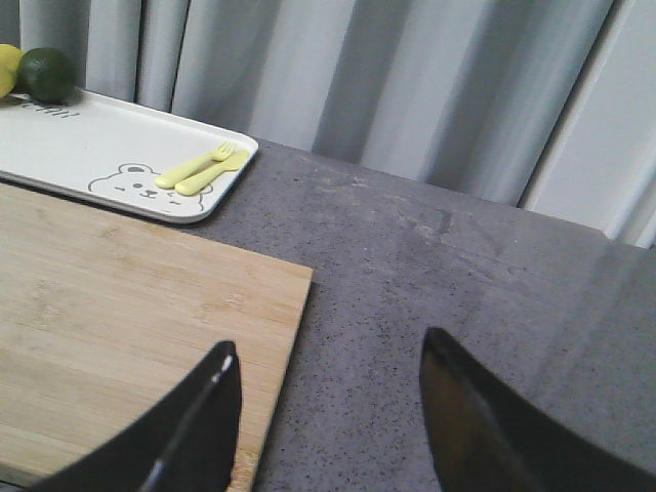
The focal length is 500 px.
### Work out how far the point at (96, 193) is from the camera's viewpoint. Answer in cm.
Approximately 48.7 cm

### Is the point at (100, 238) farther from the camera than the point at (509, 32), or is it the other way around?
The point at (509, 32)

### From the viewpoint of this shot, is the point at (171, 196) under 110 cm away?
Yes

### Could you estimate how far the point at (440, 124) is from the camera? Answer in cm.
Approximately 73.8 cm

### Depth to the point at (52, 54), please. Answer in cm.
Approximately 64.6 cm

